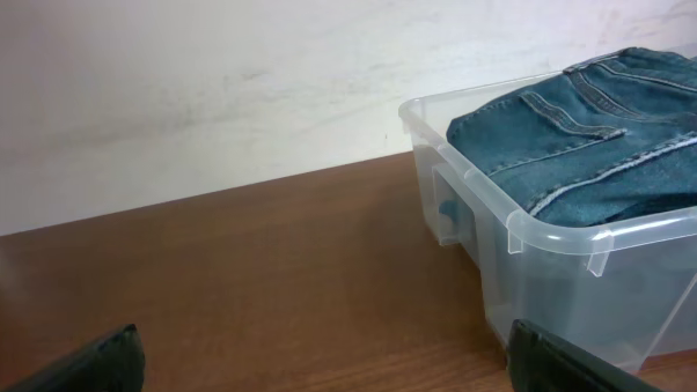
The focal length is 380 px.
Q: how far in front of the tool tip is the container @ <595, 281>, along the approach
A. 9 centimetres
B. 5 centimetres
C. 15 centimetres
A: A. 9 centimetres
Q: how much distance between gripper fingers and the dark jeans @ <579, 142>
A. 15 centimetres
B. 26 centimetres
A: B. 26 centimetres
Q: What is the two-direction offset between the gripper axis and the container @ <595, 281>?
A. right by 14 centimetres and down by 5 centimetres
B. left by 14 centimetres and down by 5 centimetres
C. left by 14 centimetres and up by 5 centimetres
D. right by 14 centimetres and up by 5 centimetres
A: A. right by 14 centimetres and down by 5 centimetres
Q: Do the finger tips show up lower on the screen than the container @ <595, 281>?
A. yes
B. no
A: A. yes
